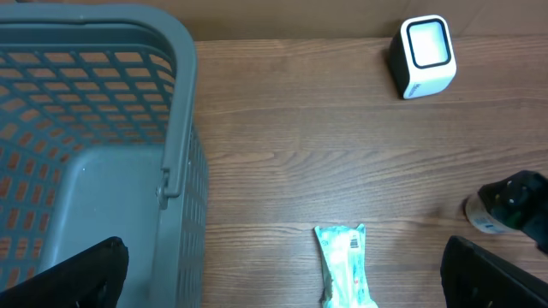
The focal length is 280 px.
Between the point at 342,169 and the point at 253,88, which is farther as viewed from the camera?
the point at 253,88

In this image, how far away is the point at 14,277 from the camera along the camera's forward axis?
0.365 metres

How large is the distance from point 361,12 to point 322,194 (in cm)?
35.9

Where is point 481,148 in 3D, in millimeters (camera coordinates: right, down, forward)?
(374, -12, 501)

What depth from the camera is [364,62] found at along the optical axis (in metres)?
0.562

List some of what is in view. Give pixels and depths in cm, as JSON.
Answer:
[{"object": "teal packet", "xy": [347, 265], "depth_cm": 40.9}]

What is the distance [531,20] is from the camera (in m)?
0.550

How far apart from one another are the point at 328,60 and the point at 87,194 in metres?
0.505

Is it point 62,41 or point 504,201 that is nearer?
point 62,41

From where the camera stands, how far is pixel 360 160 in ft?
1.615

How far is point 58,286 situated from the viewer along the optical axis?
0.066 m

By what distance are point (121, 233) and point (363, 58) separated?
549 millimetres

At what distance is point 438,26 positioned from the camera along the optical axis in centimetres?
48.6

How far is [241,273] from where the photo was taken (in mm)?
430

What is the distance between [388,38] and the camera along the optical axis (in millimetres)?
582

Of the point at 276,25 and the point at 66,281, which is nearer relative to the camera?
the point at 66,281

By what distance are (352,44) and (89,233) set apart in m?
0.596

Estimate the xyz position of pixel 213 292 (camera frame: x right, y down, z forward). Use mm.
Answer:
(-94, 209, 421)
